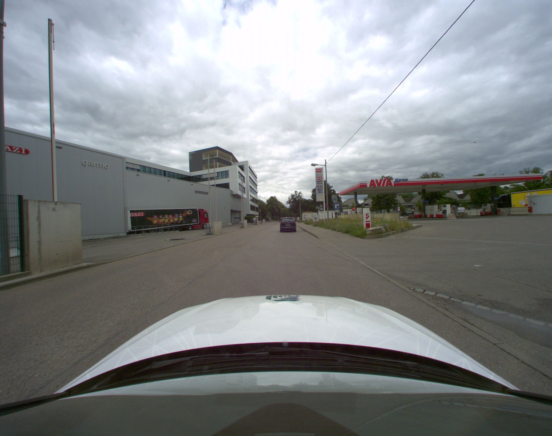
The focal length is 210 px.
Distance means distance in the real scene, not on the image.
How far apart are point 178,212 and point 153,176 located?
24.5 feet

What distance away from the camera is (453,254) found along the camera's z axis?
6963 millimetres

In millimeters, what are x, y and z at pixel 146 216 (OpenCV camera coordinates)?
(-18879, -53, 29214)

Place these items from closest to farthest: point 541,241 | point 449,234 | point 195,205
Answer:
point 541,241
point 449,234
point 195,205

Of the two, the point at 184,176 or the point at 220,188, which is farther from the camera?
the point at 184,176

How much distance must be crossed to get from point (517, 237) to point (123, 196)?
112 feet

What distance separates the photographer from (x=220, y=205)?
50.5m

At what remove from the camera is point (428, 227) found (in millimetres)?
16452

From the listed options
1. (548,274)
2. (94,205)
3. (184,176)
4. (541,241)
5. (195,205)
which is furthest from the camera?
(184,176)

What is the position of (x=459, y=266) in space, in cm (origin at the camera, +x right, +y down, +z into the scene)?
(480, 132, 553)

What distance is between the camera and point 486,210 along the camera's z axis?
109 ft

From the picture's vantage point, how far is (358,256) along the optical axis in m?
7.74

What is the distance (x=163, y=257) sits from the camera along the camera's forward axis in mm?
8633

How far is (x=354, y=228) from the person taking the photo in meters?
14.7

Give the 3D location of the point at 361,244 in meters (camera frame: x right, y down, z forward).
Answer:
(4.03, 1.37, 10.24)

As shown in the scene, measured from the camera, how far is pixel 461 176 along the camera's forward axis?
2704cm

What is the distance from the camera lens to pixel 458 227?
15.4 meters

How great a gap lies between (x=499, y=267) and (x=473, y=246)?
143 inches

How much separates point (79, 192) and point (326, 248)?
25742mm

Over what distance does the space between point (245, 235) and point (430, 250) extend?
45.3ft

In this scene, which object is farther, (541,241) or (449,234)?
(449,234)

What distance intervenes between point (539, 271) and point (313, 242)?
28.3 feet
